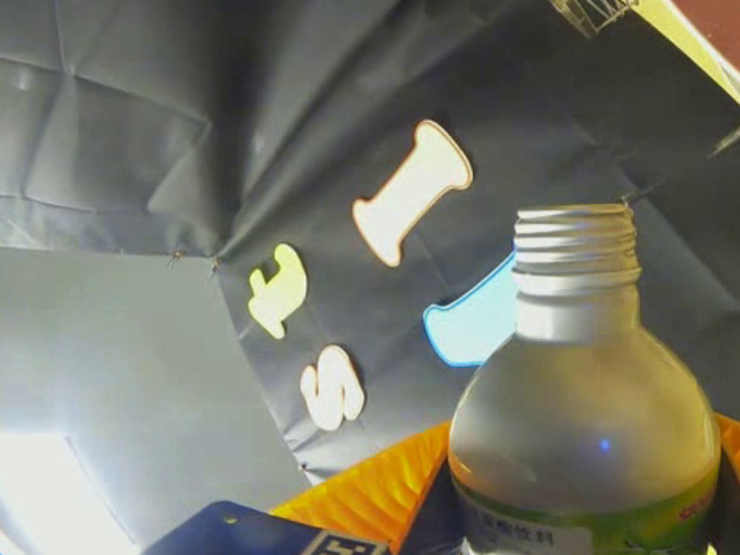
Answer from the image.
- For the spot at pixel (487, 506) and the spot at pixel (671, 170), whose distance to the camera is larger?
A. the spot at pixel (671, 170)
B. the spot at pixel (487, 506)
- A
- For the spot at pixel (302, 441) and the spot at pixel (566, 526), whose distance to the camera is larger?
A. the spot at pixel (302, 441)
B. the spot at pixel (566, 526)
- A
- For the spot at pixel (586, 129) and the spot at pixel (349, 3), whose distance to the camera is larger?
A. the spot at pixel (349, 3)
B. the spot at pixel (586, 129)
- A
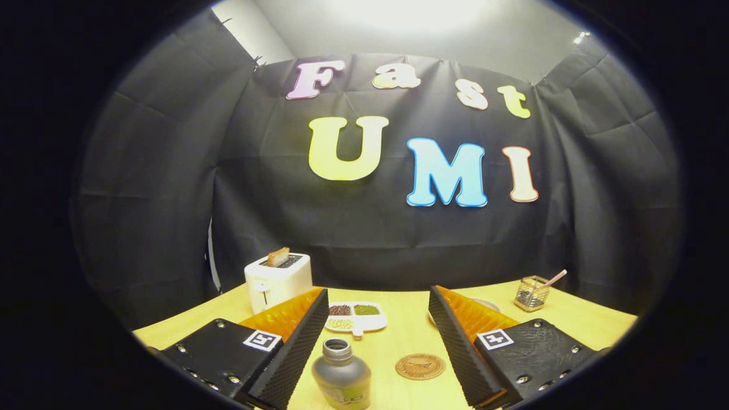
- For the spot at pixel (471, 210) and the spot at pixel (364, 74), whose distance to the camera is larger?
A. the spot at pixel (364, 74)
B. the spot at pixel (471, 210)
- A
